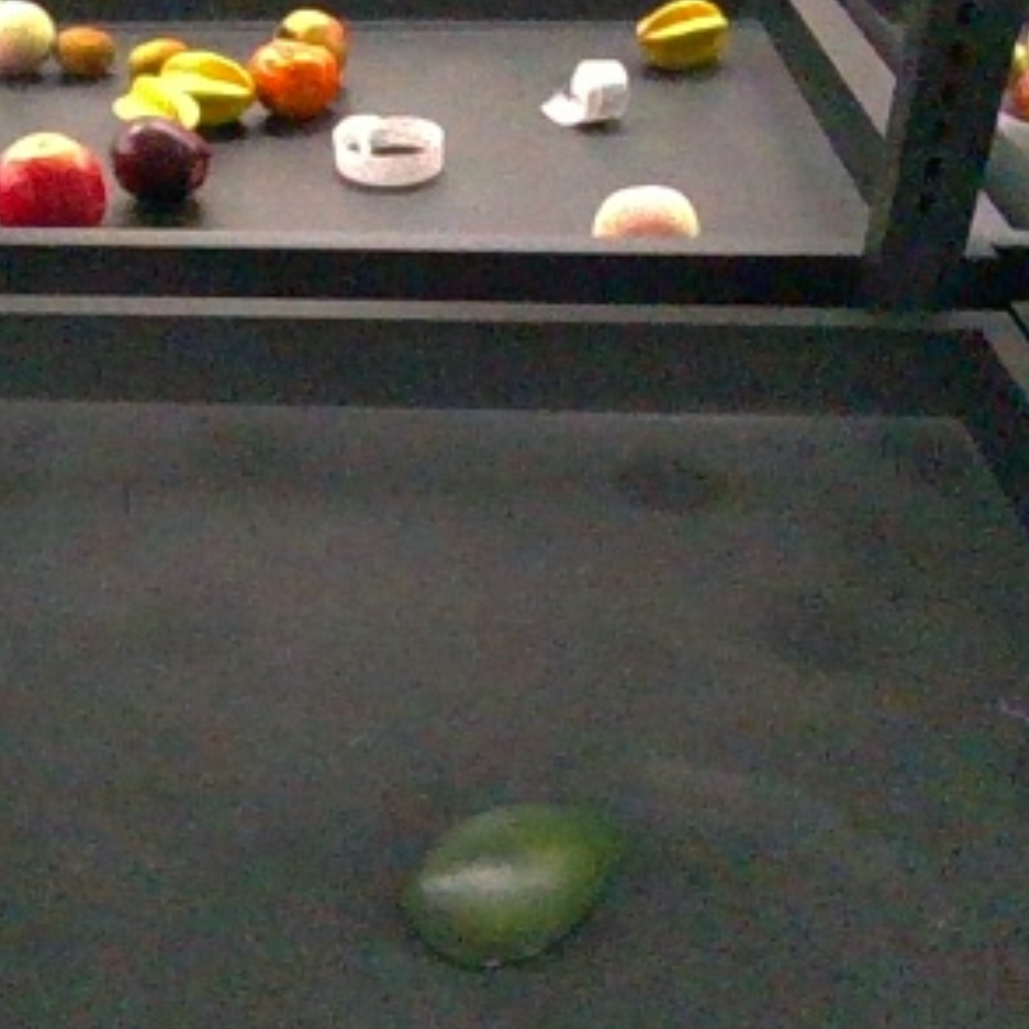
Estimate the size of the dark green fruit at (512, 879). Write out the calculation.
Actual size: about 8.4 cm
Edge pixels: (437, 955), (583, 809)
Size in the image = sqrt((583 - 437)^2 + (955 - 809)^2) = 206 px
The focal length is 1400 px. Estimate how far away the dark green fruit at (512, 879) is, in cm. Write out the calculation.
Distance = focal length * actual size / size in the image = 1400 * 8.4 / 206 = 57.1 cm
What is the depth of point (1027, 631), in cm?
72.8
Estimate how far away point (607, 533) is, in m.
0.805
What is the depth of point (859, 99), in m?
1.187
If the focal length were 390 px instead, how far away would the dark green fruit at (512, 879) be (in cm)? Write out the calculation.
Distance = focal length * actual size / size in the image = 390 * 8.4 / 206 = 15.9 cm
